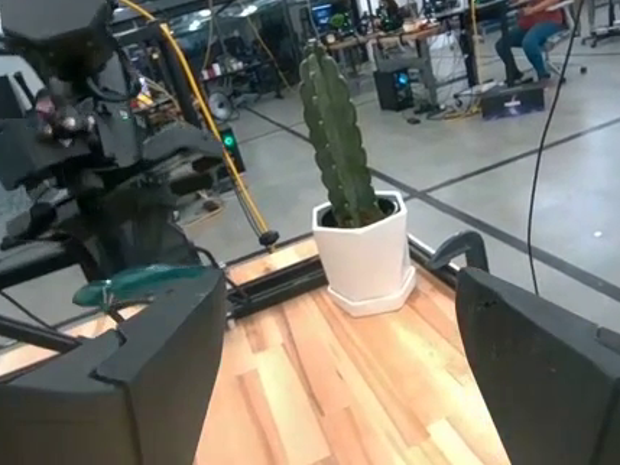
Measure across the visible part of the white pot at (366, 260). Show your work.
Real span ≈ 12.2 cm
Edge pixels: (322, 264), (408, 247)
Span in pixels = sqrt((408 - 322)^2 + (264 - 247)^2) = 88 px
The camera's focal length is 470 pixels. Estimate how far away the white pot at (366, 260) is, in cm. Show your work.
Distance from the camera = focal length * real span / span in pixels = 470 * 12.2 / 88 = 65.2 cm
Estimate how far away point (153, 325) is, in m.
0.073
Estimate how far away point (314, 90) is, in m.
0.578
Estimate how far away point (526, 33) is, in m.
4.352
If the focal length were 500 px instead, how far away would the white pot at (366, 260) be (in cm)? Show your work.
Distance from the camera = focal length * real span / span in pixels = 500 * 12.2 / 88 = 69.3 cm
